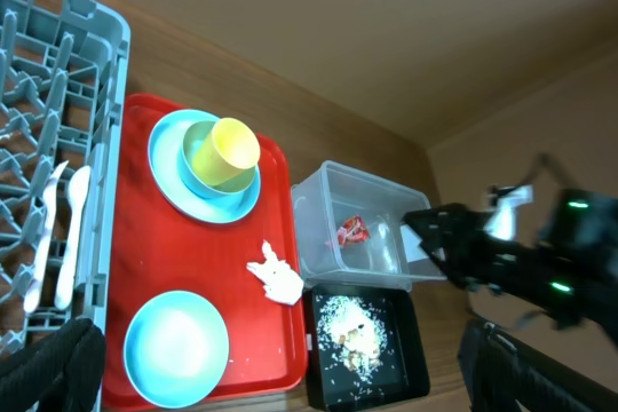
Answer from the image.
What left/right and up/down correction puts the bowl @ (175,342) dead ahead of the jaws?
Left: 4.8 inches, down: 10.1 inches.
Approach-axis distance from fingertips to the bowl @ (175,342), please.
~9.5 inches.
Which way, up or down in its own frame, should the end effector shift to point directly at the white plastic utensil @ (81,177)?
Down.
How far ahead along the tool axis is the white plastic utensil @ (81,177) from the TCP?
~11.9 inches.
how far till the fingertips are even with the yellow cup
~15.6 inches.
